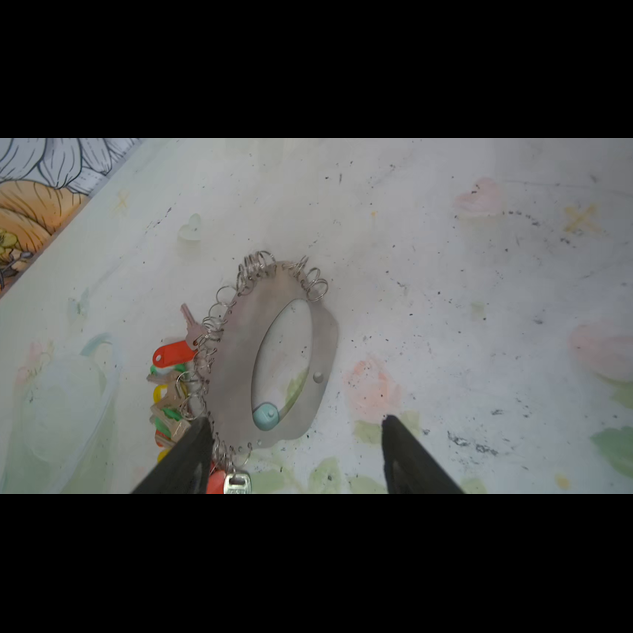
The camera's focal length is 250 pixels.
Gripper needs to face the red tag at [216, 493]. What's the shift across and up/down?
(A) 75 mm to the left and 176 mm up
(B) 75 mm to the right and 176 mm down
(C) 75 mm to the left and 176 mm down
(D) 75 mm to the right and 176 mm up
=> (C) 75 mm to the left and 176 mm down
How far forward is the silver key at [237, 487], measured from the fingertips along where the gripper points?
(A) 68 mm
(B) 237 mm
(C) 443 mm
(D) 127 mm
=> (A) 68 mm
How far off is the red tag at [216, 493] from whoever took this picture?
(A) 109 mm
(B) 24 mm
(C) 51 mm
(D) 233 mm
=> (D) 233 mm
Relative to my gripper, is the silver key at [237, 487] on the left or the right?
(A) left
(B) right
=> (A) left
